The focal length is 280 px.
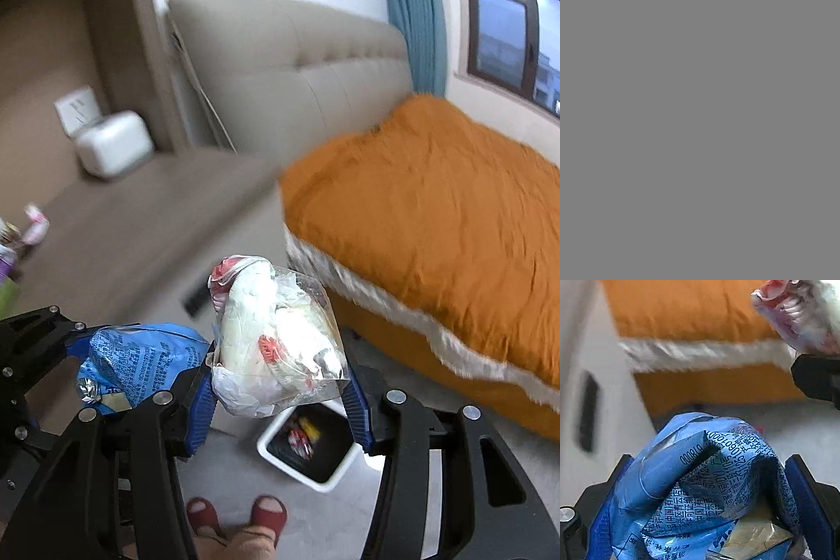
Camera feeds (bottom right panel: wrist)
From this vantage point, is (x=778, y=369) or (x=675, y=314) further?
(x=778, y=369)

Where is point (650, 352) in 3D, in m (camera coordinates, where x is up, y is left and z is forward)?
(0.152, 0.113, 0.613)

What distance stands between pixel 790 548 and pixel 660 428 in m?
0.969

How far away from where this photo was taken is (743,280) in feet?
2.013

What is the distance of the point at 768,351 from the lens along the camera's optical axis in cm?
64.7

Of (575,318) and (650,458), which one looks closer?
(650,458)

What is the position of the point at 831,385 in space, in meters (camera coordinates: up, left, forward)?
(0.011, -0.044, 0.084)

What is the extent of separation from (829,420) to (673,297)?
76.1cm

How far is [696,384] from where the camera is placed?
0.785 m

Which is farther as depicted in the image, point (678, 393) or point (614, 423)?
point (678, 393)

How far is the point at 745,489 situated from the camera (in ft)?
0.282

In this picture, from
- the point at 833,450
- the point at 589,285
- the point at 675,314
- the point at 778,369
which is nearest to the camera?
the point at 589,285

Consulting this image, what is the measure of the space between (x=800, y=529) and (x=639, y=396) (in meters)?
0.455

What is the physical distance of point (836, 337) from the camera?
0.088m

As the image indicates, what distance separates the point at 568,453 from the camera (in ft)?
0.598

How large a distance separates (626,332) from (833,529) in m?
0.598

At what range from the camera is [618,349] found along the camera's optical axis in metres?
0.374

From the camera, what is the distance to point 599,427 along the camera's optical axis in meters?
0.275

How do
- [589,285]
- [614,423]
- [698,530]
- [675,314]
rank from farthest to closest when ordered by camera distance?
[675,314], [614,423], [589,285], [698,530]

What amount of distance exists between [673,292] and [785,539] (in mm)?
618

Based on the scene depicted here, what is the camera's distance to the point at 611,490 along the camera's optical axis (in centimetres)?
9.0

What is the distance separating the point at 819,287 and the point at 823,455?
96.7 centimetres

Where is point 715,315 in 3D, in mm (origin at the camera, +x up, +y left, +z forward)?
(230, -34, 583)
